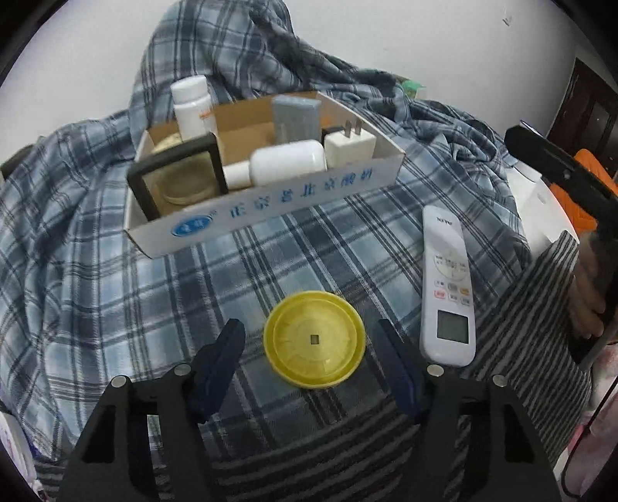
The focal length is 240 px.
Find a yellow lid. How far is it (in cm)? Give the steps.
Pixel: (314, 333)
Edge pixels: (263, 339), (365, 339)
Apparent size = 365 − 263 = 102 px
Actual size ≈ 5.8 cm
Distance = focal length × actual size ÷ apparent size = 240 × 5.8 ÷ 102 = 13.6 cm
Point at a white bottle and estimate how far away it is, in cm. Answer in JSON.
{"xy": [196, 119], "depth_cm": 15.0}
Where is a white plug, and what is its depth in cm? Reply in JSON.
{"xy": [346, 147], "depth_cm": 17.9}
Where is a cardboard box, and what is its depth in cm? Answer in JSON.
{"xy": [245, 128], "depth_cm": 27.7}
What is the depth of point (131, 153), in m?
0.212
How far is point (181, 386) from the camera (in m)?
0.062
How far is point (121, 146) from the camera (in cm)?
21.2
